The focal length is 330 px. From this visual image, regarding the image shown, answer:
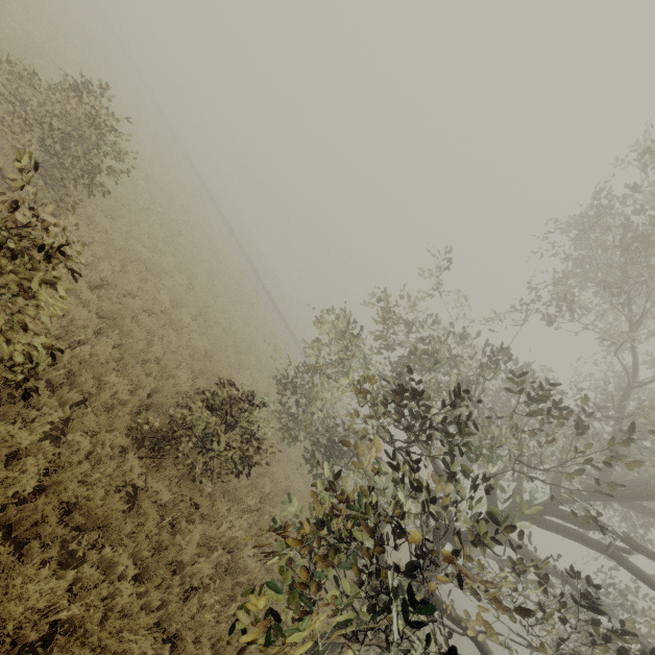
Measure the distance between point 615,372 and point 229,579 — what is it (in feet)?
47.8

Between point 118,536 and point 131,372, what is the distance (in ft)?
11.6

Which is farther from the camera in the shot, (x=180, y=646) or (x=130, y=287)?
(x=130, y=287)

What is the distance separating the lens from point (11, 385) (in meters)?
4.68

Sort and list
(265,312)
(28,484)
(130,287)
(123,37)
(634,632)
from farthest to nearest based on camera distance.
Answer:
1. (123,37)
2. (265,312)
3. (130,287)
4. (28,484)
5. (634,632)

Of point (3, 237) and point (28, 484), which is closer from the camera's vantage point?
point (3, 237)

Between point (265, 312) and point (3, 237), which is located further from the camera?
point (265, 312)

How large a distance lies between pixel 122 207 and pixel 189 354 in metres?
7.00

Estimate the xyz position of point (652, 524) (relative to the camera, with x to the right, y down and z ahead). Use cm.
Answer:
(996, 603, 1028)

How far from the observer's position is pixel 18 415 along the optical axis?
215 inches

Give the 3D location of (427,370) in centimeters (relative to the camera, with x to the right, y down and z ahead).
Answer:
(296, 129, 996)

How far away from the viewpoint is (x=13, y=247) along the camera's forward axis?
3.45 meters

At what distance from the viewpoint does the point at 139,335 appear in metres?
8.72

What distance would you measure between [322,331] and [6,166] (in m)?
7.80

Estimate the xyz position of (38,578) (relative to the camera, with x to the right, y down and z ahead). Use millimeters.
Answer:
(-3748, 3242, 4323)

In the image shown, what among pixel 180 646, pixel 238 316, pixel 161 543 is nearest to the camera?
pixel 180 646

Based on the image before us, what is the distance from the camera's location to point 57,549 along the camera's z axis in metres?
4.92

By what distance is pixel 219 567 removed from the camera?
7638 millimetres

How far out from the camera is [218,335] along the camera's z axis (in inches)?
571

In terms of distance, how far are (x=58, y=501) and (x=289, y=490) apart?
9.22 meters

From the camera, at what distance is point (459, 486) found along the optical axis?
4.81 m

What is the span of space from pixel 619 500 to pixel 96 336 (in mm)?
12656
